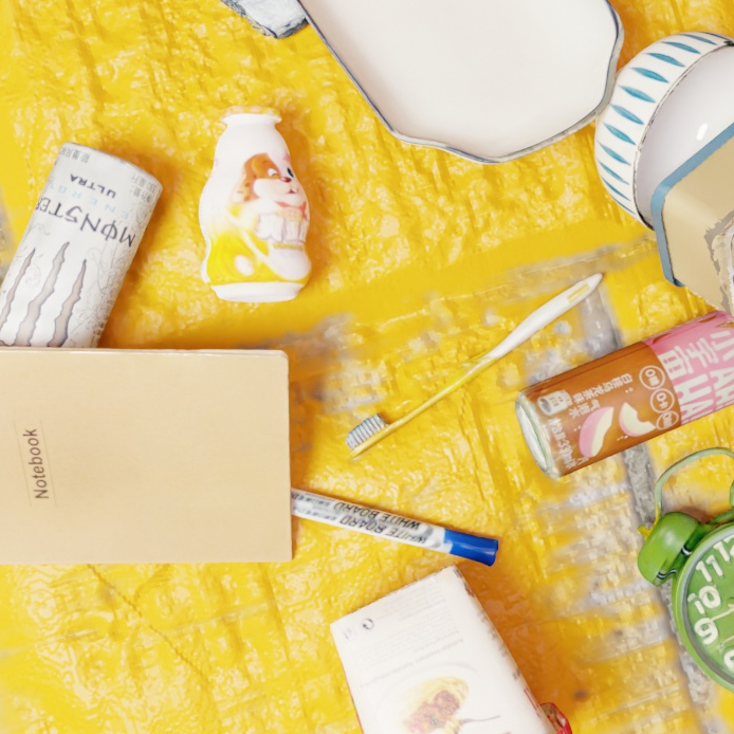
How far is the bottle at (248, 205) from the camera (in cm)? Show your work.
Edge pixels: (252, 110), (257, 302)
True size ~ 11.0 cm
Apparent size = sqrt((257 - 252)**2 + (302 - 110)**2) = 192 px
Focal length ~ 970 px
Depth = focal length * true size / apparent size = 970 * 11.0 / 192 = 55.6 cm
